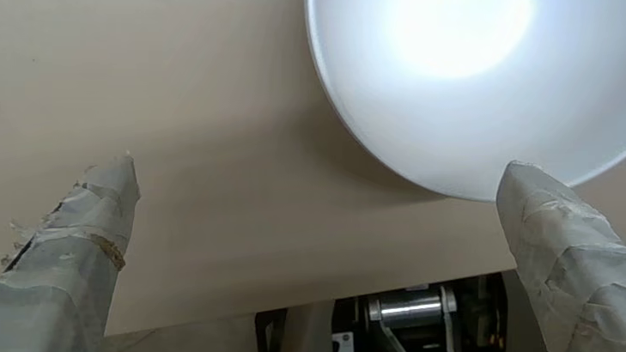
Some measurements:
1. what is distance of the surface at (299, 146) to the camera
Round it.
approx. 9in
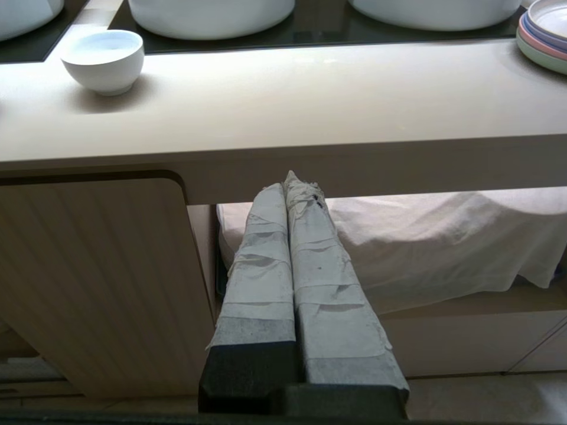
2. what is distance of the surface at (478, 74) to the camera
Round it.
approx. 23in
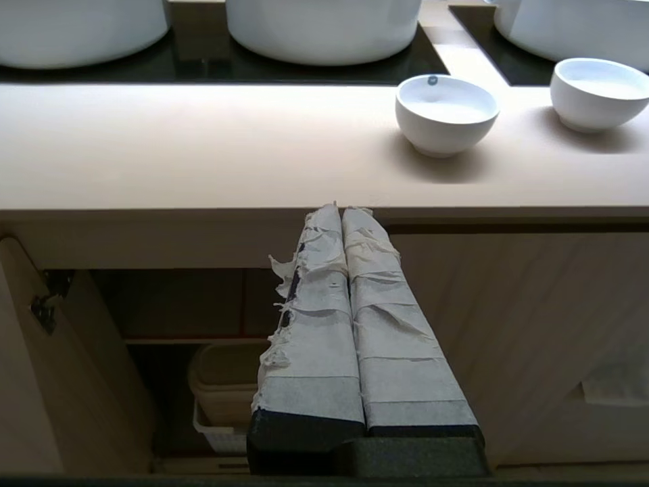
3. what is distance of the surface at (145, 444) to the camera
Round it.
approx. 35in
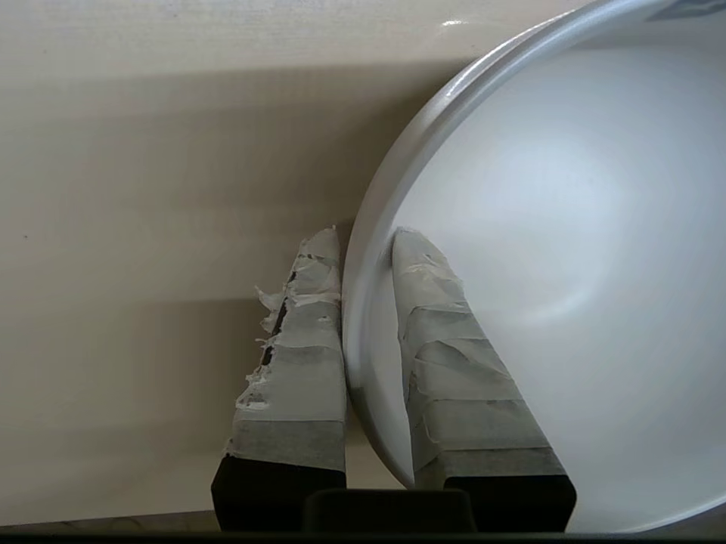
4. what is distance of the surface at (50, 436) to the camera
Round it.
approx. 7in
